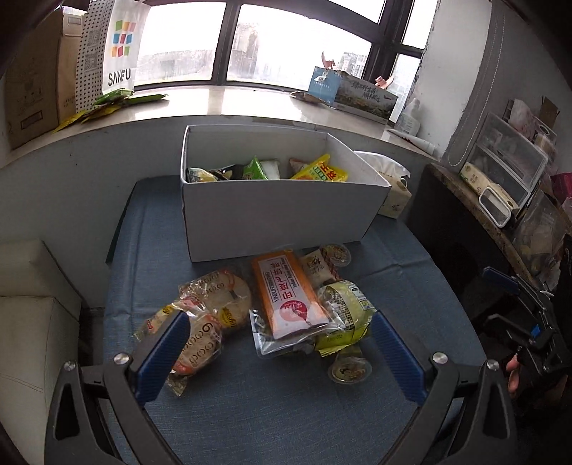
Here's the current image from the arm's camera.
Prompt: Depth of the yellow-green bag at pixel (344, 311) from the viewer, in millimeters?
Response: 213 mm.

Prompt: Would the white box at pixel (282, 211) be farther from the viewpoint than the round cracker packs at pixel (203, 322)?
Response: Yep.

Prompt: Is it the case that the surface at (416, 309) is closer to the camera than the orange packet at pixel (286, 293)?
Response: Nope.

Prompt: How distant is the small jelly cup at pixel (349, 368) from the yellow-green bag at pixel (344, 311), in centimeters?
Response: 6.3 cm.

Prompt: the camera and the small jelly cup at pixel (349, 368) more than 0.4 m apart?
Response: Nope.

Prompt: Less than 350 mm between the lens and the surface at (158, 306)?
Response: Yep.

